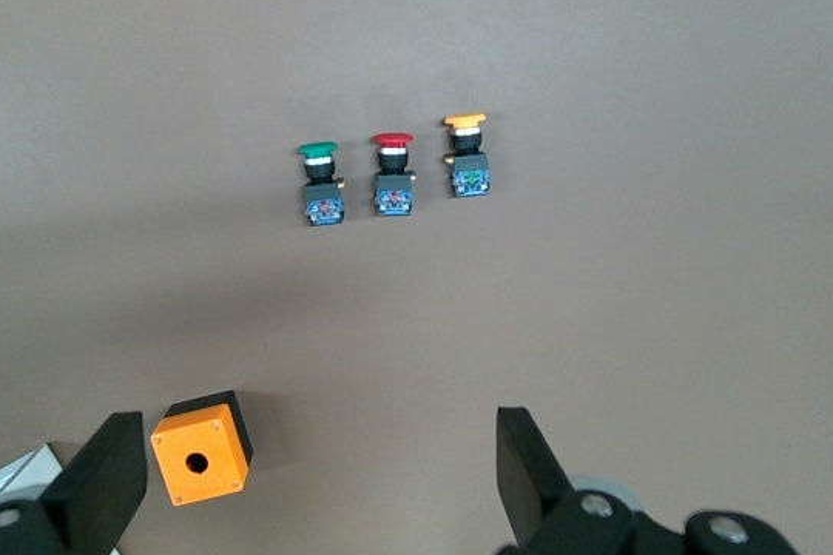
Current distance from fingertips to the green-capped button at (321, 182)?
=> Something like 42.0 cm.
